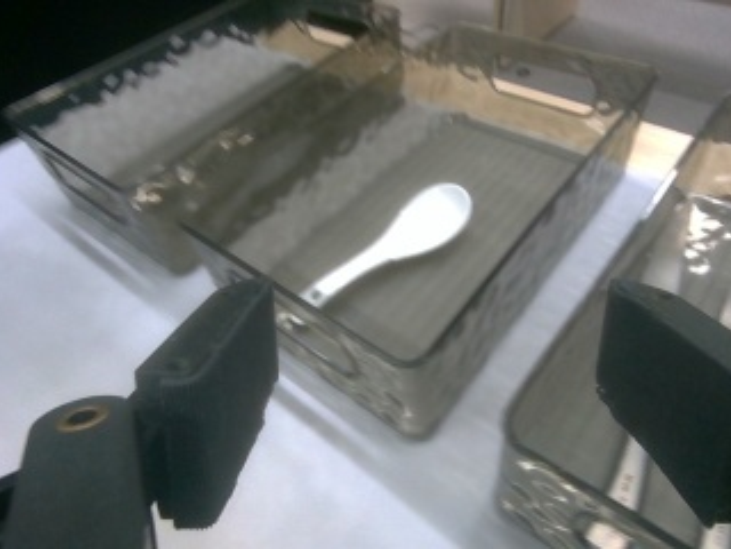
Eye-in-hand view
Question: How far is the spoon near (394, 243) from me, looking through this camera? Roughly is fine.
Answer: 12 inches

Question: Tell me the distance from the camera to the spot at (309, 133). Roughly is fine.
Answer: 12 inches

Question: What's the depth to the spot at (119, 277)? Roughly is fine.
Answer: 13 inches

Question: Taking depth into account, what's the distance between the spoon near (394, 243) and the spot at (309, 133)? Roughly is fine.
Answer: 3 inches

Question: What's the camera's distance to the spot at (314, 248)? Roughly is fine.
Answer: 13 inches

